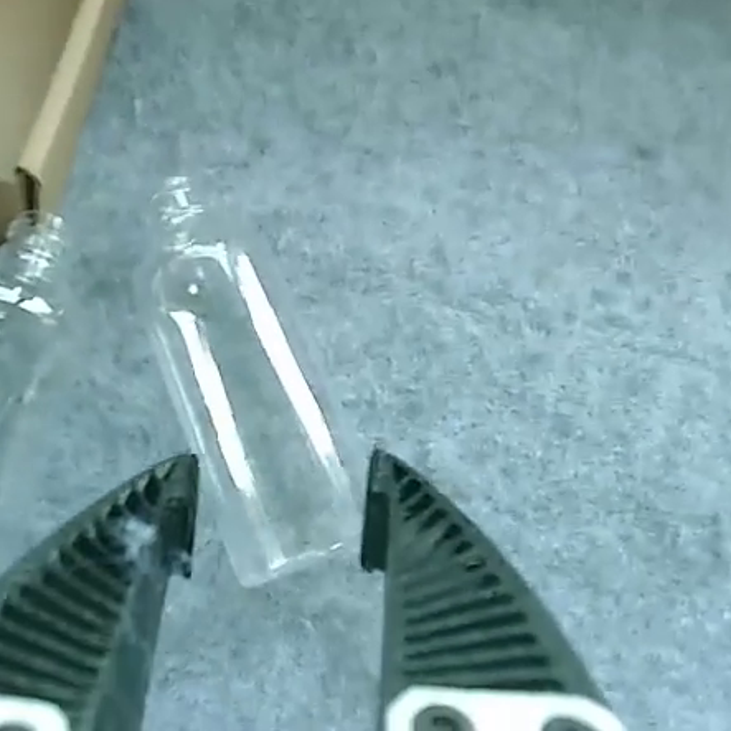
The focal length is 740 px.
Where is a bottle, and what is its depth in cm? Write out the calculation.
Position in the image: (253, 413)
Endpoints: (170, 179), (307, 563)
Apparent size = √((307 - 170)² + (563 - 179)²) = 408 px
Actual size ≈ 12.5 cm
Distance from the camera = focal length × actual size / apparent size = 740 × 12.5 / 408 = 22.7 cm
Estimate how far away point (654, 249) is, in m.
0.27
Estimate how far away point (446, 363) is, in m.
0.24
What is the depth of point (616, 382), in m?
0.25
